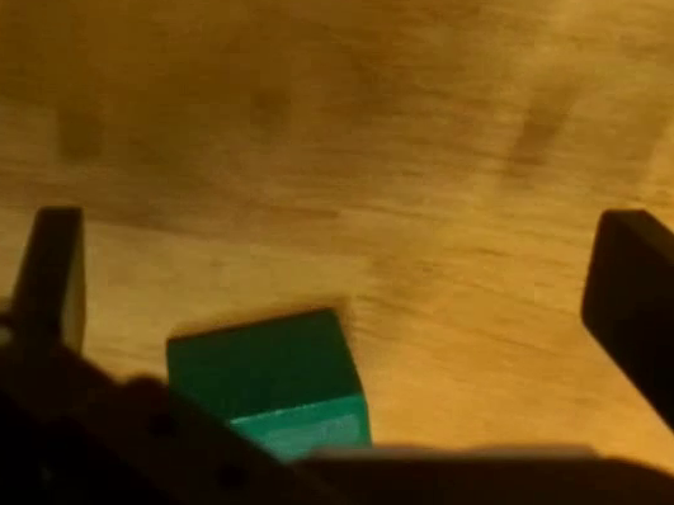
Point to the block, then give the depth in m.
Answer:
[264,367], 0.205 m

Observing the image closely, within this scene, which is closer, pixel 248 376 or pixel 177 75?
pixel 177 75

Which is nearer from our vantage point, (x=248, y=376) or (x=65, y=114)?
(x=65, y=114)

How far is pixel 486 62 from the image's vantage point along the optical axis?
0.19 metres

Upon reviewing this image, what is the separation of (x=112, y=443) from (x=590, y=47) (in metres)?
0.14

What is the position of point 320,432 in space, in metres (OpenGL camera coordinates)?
(-0.004, -0.038, -0.201)

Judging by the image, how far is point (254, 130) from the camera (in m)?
0.19

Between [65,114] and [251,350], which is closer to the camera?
[65,114]

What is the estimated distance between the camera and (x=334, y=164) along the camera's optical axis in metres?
0.19

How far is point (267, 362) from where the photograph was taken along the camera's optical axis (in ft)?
0.68

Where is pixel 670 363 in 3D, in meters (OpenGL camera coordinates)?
(0.048, -0.016, -0.148)

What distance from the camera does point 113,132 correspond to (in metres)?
0.18

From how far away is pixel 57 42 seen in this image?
0.545 feet

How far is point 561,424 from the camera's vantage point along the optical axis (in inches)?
9.82

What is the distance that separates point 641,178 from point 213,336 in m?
0.10

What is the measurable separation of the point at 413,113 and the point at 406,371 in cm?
6.7

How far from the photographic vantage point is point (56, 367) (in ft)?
0.34

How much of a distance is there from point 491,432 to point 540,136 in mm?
82
